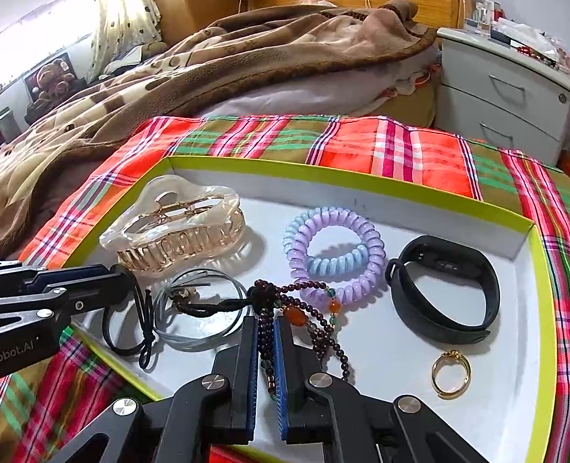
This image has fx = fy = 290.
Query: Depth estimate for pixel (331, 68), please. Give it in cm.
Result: 47.4 cm
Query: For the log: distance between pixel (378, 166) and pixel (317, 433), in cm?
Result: 18.9 cm
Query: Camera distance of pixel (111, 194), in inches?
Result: 10.1 in
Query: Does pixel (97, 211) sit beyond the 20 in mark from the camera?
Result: No
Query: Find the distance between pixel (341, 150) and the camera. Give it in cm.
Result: 22.7 cm
